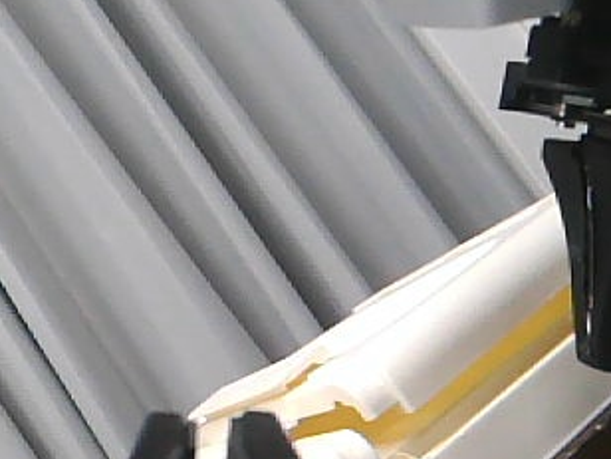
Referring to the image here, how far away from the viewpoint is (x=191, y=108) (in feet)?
3.23

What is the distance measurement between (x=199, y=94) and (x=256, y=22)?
0.375ft

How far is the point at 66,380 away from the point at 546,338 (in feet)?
1.72

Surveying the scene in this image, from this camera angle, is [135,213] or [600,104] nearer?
[600,104]

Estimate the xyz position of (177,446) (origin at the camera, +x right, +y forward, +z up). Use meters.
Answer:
(-0.013, 0.099, -0.022)

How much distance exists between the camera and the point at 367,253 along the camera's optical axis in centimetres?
101.3

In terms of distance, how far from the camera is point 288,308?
3.022 feet

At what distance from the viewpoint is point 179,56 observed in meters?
0.98

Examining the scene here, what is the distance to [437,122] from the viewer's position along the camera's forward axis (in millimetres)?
1074

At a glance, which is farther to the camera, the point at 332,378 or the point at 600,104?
the point at 332,378

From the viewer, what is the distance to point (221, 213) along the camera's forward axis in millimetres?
931

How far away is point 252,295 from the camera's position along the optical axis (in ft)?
3.03

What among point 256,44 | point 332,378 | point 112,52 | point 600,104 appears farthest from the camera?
point 256,44

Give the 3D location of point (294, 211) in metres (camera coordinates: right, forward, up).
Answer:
(-0.011, 0.964, 0.018)

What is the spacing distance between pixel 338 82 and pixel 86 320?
1.213 feet

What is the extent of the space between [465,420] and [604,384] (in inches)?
2.28

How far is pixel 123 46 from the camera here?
3.141 feet

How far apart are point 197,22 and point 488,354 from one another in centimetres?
72.5

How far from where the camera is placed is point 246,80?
3.362 feet

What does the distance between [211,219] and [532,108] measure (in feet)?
2.11

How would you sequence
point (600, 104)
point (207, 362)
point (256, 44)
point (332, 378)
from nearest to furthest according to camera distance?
1. point (600, 104)
2. point (332, 378)
3. point (207, 362)
4. point (256, 44)

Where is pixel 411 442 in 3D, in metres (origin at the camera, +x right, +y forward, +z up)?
(0.037, 0.358, -0.076)

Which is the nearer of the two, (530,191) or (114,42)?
(114,42)
